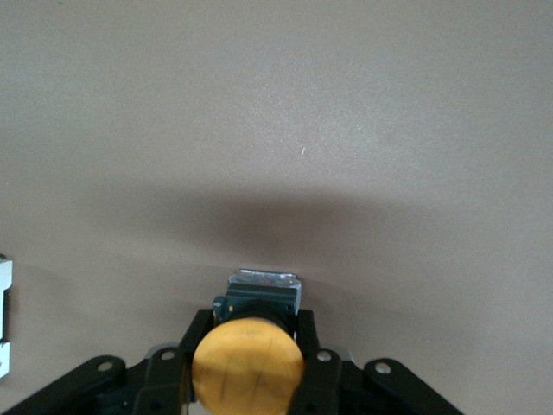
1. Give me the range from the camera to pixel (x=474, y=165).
17.3 cm.
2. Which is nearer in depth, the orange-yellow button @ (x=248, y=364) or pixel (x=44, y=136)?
The orange-yellow button @ (x=248, y=364).
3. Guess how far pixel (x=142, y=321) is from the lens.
19.6 cm.
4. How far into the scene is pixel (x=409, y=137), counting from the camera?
17.4 cm.
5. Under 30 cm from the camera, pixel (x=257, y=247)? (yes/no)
Yes.
